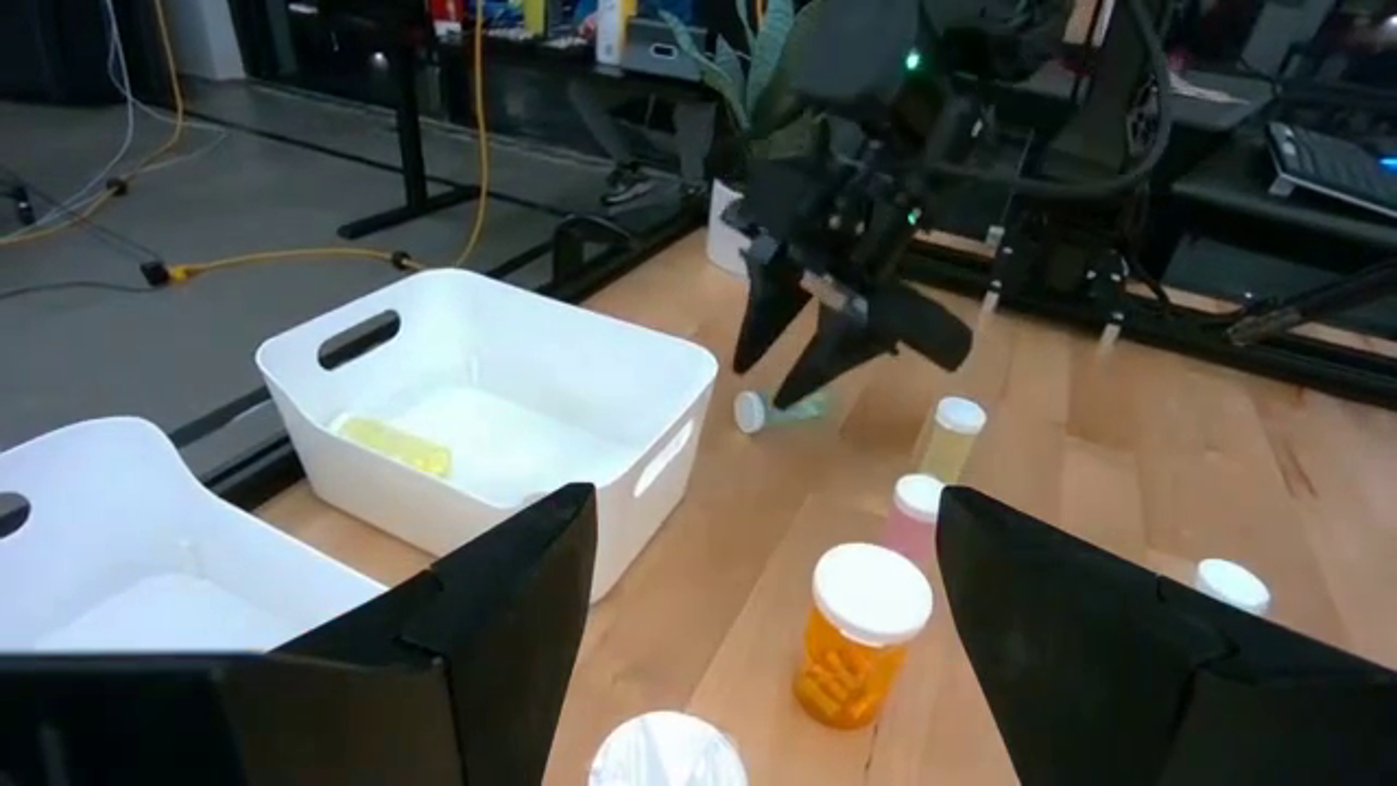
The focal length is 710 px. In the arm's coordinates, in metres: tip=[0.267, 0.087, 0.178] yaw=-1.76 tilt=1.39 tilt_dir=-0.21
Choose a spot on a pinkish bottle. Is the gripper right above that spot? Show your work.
Pinkish bottle: at (909, 531)
Spot straight below the gripper: below the picture
Error right in the picture ~ 0.100 m
Error up in the picture ~ 0.163 m
Picture right, in the arm's axes = (cos(yaw), sin(yaw)) = (cos(-1.76), sin(-1.76)) = (-0.188, -0.982)
Picture up, in the arm's axes = (-sin(yaw), cos(yaw)) = (0.982, -0.188)
Move = error right * picture right + error up * picture up = 0.100 * (-0.188, -0.982) + 0.163 * (0.982, -0.188) = (0.141, -0.129) m
New position = tip + move = (0.267, 0.087) + (0.141, -0.129) = (0.408, -0.042) m
Distance to move = sqrt(0.141**2 + (-0.129)**2) = 0.191 m
Lined up (within 0.02 m)? 0.191 >= 0.02, so no
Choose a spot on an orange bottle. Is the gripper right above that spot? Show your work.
Orange bottle: at (869, 614)
Spot straight below the gripper: below the picture
Error right in the picture ~ 0.064 m
Error up in the picture ~ 0.096 m
Picture right, in the arm's axes = (cos(yaw), sin(yaw)) = (cos(-1.76), sin(-1.76)) = (-0.188, -0.982)
Picture up, in the arm's axes = (-sin(yaw), cos(yaw)) = (0.982, -0.188)
Move = error right * picture right + error up * picture up = 0.064 * (-0.188, -0.982) + 0.096 * (0.982, -0.188) = (0.082, -0.081) m
New position = tip + move = (0.267, 0.087) + (0.082, -0.081) = (0.349, 0.006) m
Distance to move = sqrt(0.082**2 + (-0.081)**2) = 0.115 m
Lined up (within 0.02 m)? 0.115 >= 0.02, so no
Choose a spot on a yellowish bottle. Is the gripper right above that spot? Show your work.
Yellowish bottle: at (957, 426)
Spot straight below the gripper: below the picture
Error right in the picture ~ 0.141 m
Error up in the picture ~ 0.237 m
Picture right, in the arm's axes = (cos(yaw), sin(yaw)) = (cos(-1.76), sin(-1.76)) = (-0.188, -0.982)
Picture up, in the arm's axes = (-sin(yaw), cos(yaw)) = (0.982, -0.188)
Move = error right * picture right + error up * picture up = 0.141 * (-0.188, -0.982) + 0.237 * (0.982, -0.188) = (0.206, -0.183) m
New position = tip + move = (0.267, 0.087) + (0.206, -0.183) = (0.473, -0.096) m
Distance to move = sqrt(0.206**2 + (-0.183)**2) = 0.276 m
Lined up (within 0.02 m)? 0.276 >= 0.02, so no
